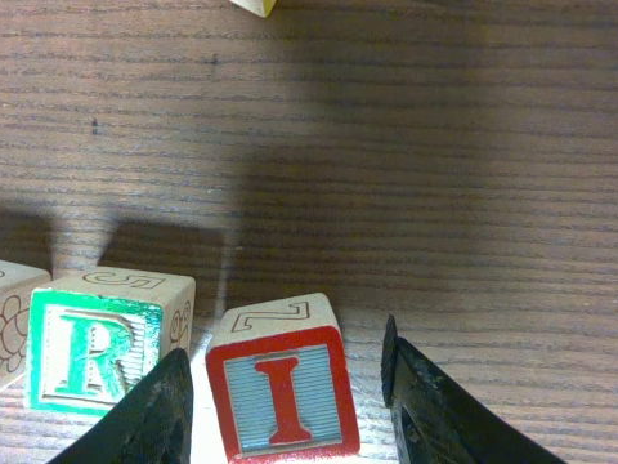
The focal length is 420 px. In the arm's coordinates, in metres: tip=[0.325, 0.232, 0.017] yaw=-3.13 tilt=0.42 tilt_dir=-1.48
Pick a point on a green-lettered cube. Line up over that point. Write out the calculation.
Green-lettered cube: pixel (110, 320)
Going straight down, the gripper lands at: (278, 383)
Offset right in the picture ~ -0.036 m
Offset up in the picture ~ 0.015 m
Picture right, in the arm's axes = (cos(yaw), sin(yaw)) = (cos(-3.13), sin(-3.13)) = (-1.000, -0.012)
Picture up, in the arm's axes = (-sin(yaw), cos(yaw)) = (0.012, -1.000)
Move = offset right * picture right + offset up * picture up = -0.036 * (-1.000, -0.012) + 0.015 * (0.012, -1.000) = (0.036, -0.015) m
New position = tip + move = (0.325, 0.232) + (0.036, -0.015) = (0.361, 0.217) m
Length of the move = sqrt(0.036**2 + (-0.015)**2) = 0.039 m
Lined up before the move (within 0.02 m)? 0.039 >= 0.02, so no
